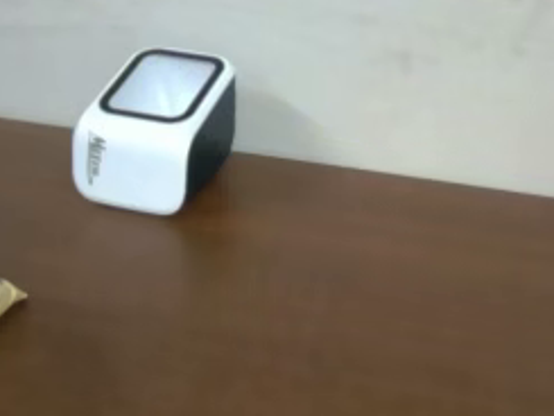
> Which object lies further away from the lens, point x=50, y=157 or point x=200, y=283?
Point x=50, y=157.
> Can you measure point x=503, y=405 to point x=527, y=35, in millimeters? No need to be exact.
313 mm.
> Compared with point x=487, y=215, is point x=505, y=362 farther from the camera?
No.
